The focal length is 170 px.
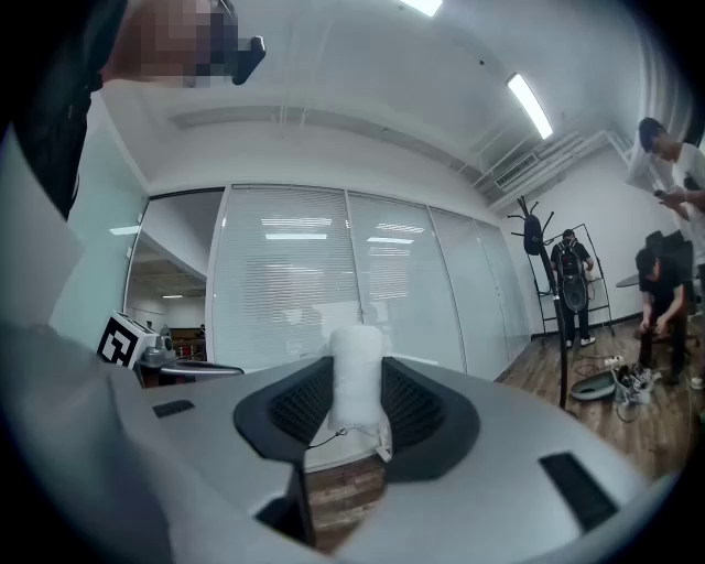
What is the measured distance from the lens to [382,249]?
145.8 centimetres

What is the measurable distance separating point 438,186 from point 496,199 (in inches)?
56.99

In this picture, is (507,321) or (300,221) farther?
(507,321)

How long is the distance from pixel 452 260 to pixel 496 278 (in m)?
0.990

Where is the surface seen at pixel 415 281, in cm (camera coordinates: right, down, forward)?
(55.8, 2.2, 147.5)

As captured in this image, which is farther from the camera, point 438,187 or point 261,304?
point 438,187

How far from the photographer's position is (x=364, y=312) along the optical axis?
124.3 cm

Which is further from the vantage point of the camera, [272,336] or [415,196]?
[415,196]

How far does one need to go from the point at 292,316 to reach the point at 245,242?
25.73 inches

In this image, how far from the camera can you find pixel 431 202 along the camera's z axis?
188.4 centimetres

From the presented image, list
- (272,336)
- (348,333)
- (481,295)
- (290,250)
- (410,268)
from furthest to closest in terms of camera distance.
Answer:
(481,295) > (410,268) > (290,250) > (272,336) > (348,333)

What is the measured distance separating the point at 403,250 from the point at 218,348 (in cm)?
166.6

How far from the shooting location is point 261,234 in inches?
45.23

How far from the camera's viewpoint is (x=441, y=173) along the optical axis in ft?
7.328

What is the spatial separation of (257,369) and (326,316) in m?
0.590

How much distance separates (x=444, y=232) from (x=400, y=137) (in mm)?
1558

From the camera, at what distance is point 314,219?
4.354 ft

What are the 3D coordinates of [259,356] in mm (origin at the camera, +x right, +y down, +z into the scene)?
(-620, 502, 935)

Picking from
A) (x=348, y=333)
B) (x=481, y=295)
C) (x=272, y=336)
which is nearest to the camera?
(x=348, y=333)

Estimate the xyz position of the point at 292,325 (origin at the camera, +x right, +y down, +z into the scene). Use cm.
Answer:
(-42.3, 31.5, 106.3)

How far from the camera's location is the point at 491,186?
2392 mm

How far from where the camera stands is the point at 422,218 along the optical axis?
5.743 ft

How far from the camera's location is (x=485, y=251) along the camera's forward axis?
2034 mm
